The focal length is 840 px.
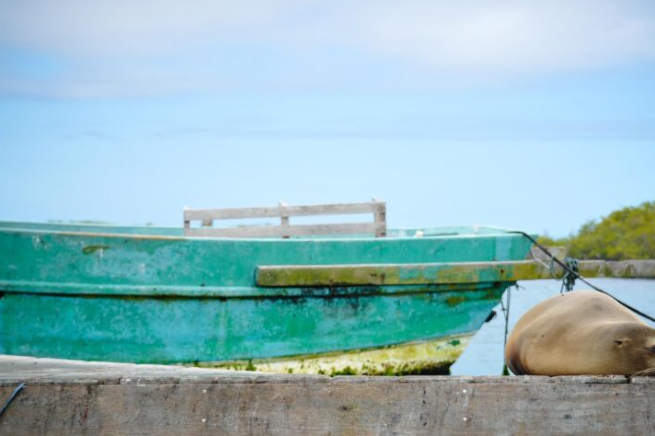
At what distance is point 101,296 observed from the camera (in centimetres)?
804

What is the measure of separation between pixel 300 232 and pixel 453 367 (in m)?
7.74

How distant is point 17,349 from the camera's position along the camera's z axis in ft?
26.1

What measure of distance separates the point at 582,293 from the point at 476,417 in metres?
1.24

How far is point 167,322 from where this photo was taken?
321 inches

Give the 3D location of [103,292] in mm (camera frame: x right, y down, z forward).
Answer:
(-2095, 696, 7994)

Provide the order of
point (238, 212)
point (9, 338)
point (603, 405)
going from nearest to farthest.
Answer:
1. point (603, 405)
2. point (9, 338)
3. point (238, 212)

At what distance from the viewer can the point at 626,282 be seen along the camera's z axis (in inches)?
2528

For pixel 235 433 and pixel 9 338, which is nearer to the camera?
pixel 235 433

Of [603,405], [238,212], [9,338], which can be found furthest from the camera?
[238,212]

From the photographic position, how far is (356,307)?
8533 millimetres

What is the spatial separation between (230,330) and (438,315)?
7.14ft

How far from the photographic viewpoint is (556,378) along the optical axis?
3.82 metres

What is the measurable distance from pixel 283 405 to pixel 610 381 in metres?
1.51

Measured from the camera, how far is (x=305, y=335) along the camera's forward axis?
8465 mm

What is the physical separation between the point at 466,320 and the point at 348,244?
5.28 feet

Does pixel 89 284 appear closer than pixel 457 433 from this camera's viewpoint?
No

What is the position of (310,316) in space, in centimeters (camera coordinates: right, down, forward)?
(-17, 100, 847)

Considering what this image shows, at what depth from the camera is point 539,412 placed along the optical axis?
3.79m

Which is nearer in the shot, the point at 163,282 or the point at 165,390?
the point at 165,390

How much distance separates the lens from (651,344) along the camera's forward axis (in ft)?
12.8

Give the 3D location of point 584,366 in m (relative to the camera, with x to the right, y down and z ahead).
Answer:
(1.25, 0.72, 4.03)

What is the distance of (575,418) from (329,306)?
4849 mm
